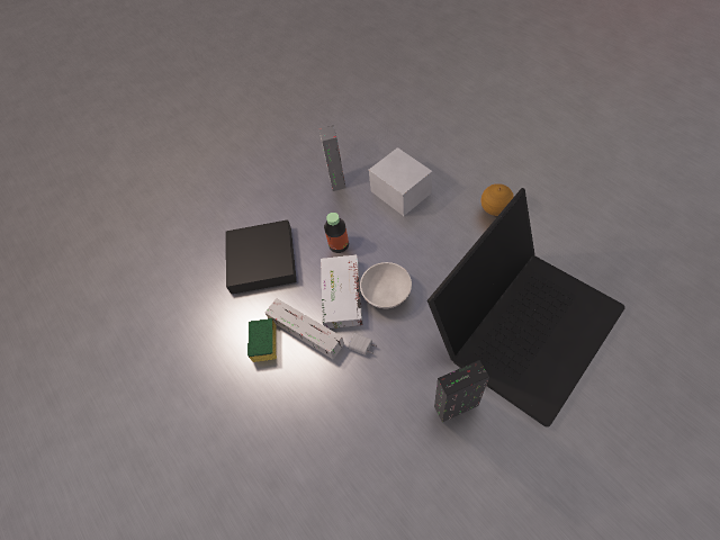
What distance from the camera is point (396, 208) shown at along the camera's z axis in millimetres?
1339

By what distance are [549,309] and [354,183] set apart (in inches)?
24.73

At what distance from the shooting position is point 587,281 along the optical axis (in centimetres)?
118.2

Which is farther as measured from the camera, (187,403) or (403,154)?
(403,154)

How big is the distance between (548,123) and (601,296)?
1.943 feet

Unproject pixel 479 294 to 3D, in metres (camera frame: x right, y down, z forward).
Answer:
(0.263, 0.053, 1.084)

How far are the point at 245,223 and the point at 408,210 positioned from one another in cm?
45.4

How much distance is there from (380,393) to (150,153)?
1.07 metres

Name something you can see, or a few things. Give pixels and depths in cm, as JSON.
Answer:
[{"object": "bowl", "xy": [385, 285], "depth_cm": 122.6}, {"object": "box", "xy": [305, 329], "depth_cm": 114.0}, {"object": "bottle", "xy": [335, 233], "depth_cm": 122.3}, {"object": "laptop", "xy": [521, 316], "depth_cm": 113.9}]

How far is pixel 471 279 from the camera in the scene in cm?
104.0

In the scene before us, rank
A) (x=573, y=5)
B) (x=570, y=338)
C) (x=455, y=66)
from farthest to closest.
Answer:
1. (x=573, y=5)
2. (x=455, y=66)
3. (x=570, y=338)

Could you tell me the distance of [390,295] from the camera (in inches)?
47.60

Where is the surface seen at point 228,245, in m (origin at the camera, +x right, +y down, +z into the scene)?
(-0.343, -0.063, 1.291)

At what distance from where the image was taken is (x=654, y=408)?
1.02 metres

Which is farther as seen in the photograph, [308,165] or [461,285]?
[308,165]

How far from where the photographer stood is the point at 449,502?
962 mm

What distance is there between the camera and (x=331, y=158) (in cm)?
129.8

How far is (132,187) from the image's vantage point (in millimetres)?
1491
